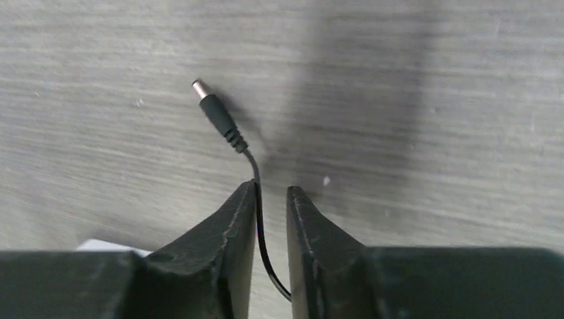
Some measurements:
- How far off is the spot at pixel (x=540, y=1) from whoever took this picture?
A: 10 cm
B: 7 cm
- A
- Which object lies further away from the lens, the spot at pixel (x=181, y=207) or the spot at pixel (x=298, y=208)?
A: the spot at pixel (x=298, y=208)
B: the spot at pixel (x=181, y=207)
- B
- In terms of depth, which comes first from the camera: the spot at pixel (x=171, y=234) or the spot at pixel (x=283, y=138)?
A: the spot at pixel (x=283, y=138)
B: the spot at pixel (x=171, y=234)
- A
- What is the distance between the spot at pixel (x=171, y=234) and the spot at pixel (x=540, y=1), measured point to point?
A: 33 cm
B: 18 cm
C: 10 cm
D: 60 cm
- B
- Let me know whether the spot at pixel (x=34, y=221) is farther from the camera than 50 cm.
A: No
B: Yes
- A
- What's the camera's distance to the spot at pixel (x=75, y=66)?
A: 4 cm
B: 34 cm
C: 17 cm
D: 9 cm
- C
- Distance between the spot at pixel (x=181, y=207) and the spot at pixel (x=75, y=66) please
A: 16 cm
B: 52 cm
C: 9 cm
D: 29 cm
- C
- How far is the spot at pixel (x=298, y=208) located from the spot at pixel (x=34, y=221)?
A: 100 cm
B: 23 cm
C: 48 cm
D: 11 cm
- B
